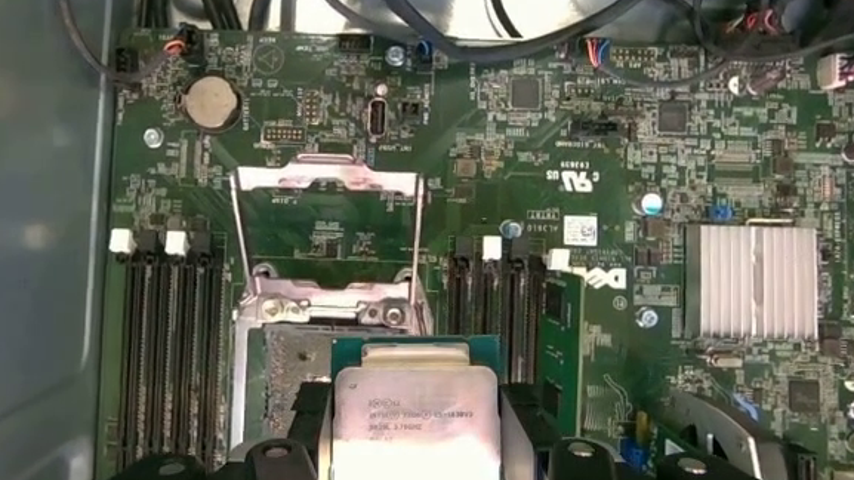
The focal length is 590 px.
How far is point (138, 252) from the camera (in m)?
0.22
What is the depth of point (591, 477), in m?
0.10
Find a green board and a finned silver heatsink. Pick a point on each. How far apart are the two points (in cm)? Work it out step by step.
Green board: at (540, 144), depth ≈ 23.0 cm
Finned silver heatsink: at (751, 288), depth ≈ 21.5 cm
Gap across the image ≈ 9.2 cm
Depth gap = 23.0 - 21.5 = 1.5 cm
Total distance = √(gap across the image² + depth gap²) = √(9.2² + 1.5²) = 9.3 cm
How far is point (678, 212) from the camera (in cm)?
22.8
